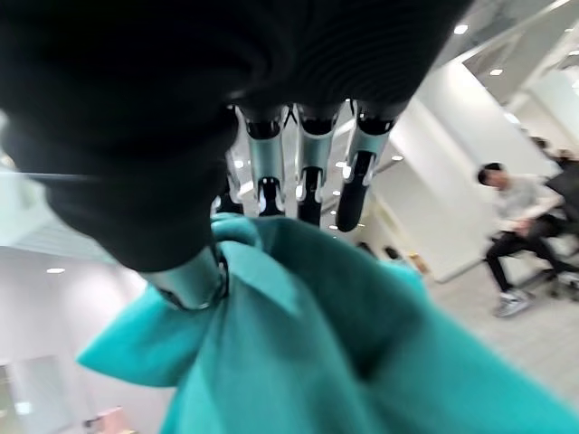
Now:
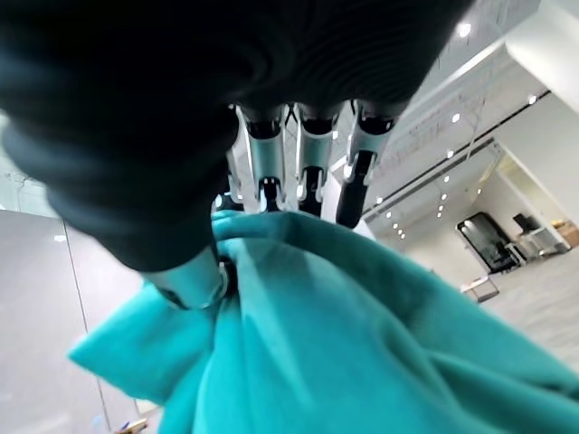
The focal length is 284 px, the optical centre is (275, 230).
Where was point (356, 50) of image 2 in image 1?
on the gripper
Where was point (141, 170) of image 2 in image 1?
on the gripper
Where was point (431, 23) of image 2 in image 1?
on the gripper
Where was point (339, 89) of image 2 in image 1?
on the gripper
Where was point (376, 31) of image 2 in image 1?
on the gripper
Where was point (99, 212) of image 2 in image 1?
on the gripper
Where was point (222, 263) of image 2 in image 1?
on the gripper
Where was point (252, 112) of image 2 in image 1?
on the gripper
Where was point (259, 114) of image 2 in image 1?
on the gripper
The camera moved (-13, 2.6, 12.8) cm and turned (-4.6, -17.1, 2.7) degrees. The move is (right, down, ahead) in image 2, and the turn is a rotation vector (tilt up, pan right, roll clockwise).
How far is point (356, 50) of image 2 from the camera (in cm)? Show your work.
Same point in image 1: it moves with the camera, so can't triangulate
Depth ~ 6.6 cm
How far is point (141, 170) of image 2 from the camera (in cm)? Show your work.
Same point in image 1: it moves with the camera, so can't triangulate
Depth ~ 5.1 cm
